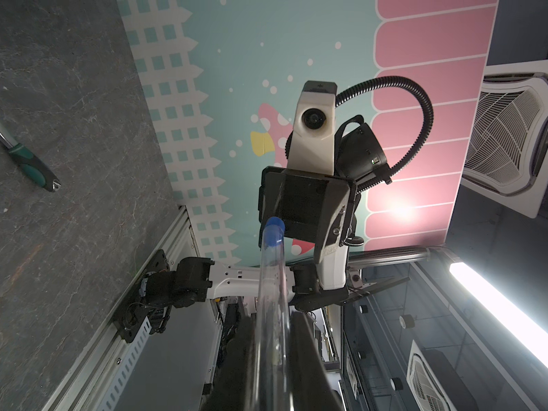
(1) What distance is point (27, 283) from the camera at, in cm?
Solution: approximately 27.6 cm
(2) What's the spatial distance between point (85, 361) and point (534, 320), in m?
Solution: approximately 0.928 m
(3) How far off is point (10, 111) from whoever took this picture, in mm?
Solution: approximately 275 mm
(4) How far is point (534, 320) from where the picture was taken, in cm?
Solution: approximately 56.2 cm
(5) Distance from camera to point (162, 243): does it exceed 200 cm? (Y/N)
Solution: N
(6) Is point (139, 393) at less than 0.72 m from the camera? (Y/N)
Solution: Y
